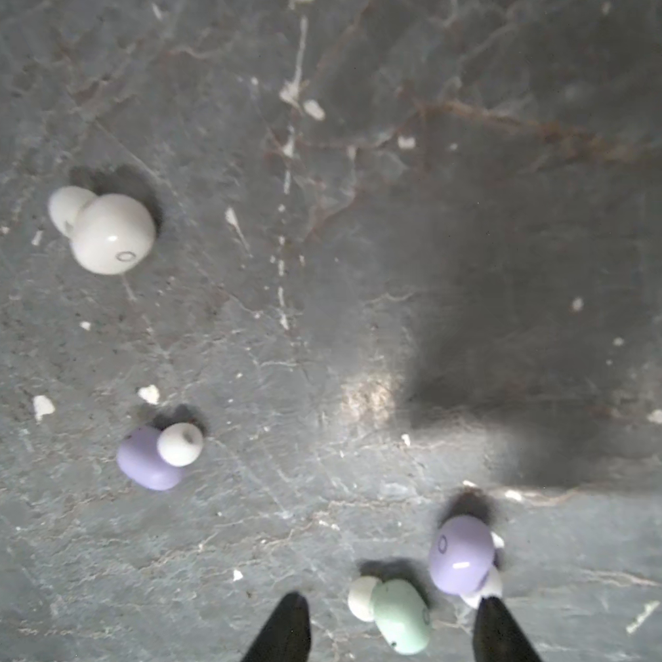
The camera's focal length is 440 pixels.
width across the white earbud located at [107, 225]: 2.5 cm
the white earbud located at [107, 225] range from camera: 10.5 cm
